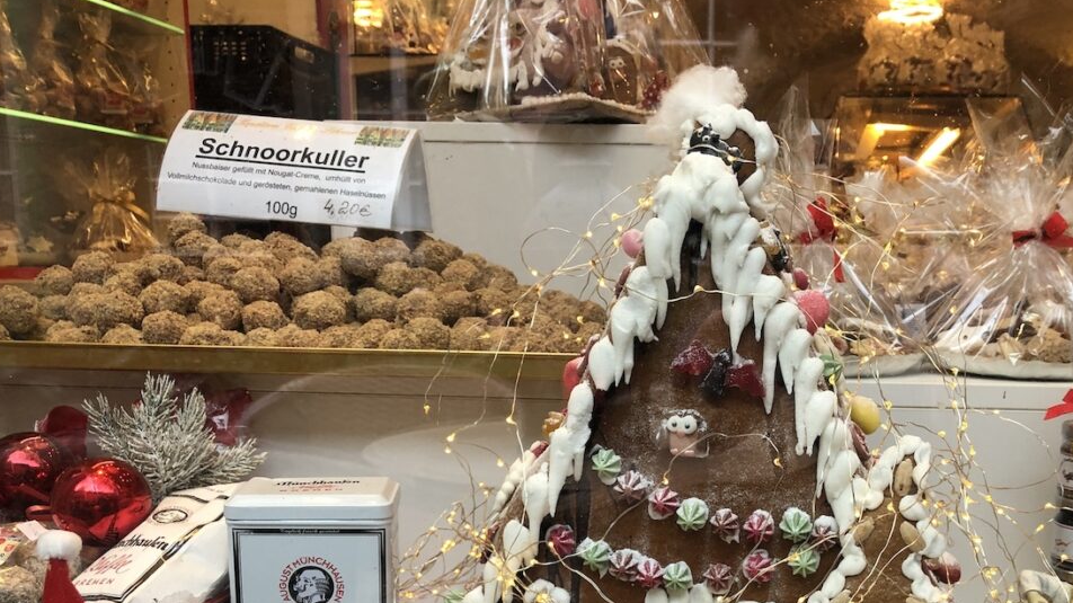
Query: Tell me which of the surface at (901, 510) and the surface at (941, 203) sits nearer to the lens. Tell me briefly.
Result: The surface at (901, 510) is in front.
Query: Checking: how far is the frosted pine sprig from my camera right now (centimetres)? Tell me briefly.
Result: I'd estimate 103.6cm.
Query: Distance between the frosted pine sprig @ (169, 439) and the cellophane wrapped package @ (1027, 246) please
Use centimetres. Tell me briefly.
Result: 65.2cm
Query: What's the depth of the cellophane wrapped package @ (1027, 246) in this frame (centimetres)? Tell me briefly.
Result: The cellophane wrapped package @ (1027, 246) sits about 112.9cm away.
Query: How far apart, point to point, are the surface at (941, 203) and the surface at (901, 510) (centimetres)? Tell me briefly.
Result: It comes to 43.8cm.
